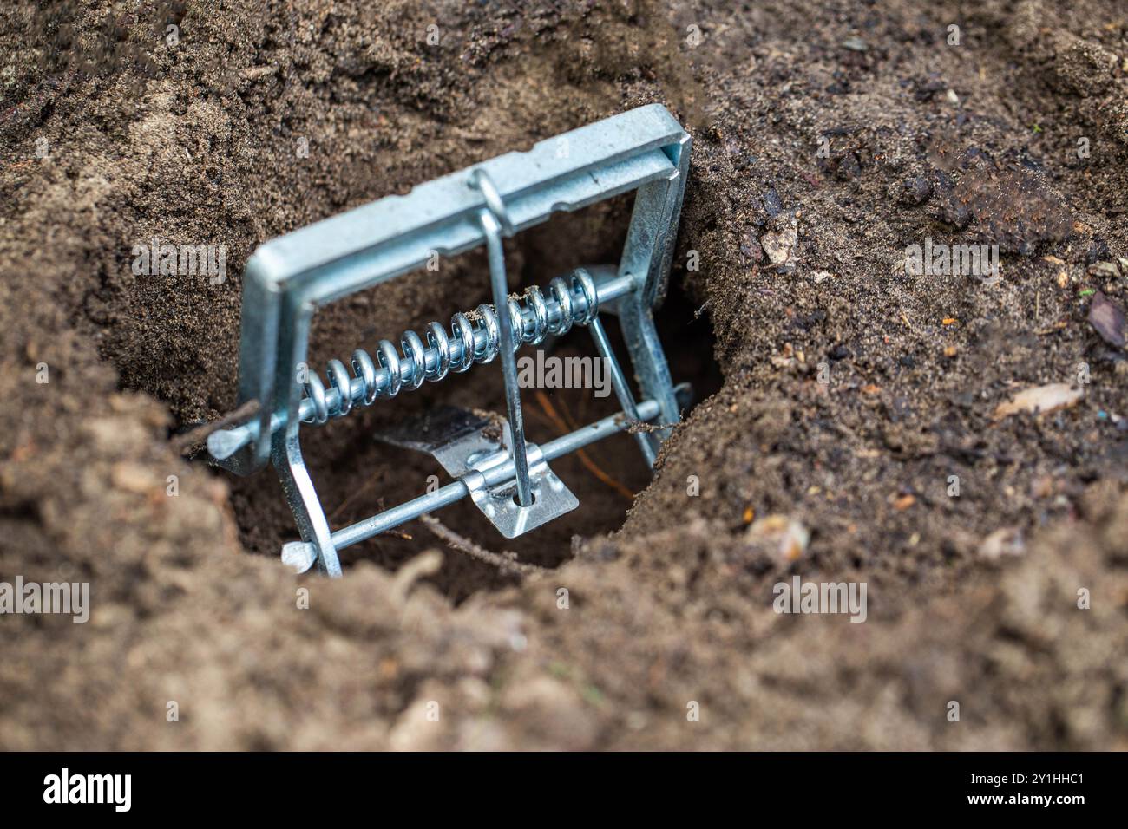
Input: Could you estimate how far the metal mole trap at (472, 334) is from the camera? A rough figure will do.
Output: roughly 44 cm
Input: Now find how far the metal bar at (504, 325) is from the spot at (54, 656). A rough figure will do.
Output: roughly 14 cm
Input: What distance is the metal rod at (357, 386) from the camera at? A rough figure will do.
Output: roughly 43 cm
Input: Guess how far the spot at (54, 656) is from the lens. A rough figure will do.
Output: roughly 35 cm
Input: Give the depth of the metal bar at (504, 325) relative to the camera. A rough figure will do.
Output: roughly 41 cm
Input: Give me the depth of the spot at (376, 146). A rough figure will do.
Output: roughly 49 cm
